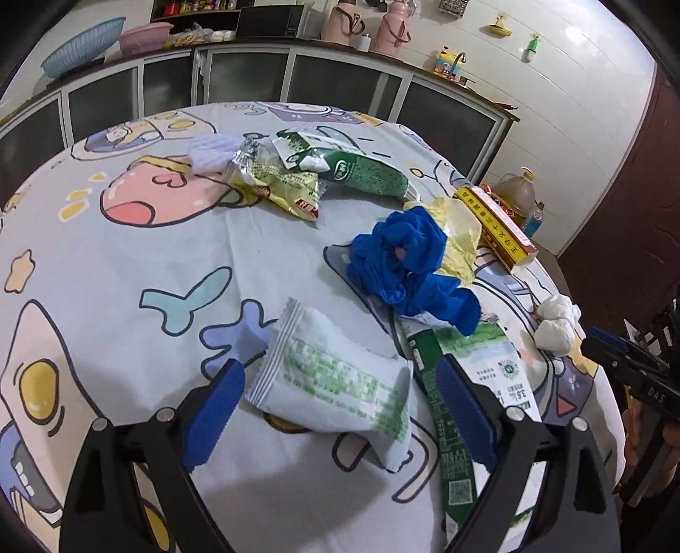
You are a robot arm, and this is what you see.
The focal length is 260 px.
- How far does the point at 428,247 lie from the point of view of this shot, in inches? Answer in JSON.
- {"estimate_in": 5.7}
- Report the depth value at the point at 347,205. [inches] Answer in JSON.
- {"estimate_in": 9.7}
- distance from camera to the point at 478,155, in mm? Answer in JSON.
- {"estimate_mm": 1005}
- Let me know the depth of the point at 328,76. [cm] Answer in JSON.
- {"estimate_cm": 93.9}
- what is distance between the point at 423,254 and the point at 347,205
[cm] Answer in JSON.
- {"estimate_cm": 12.5}
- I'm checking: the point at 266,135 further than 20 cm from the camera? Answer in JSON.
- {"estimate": true}
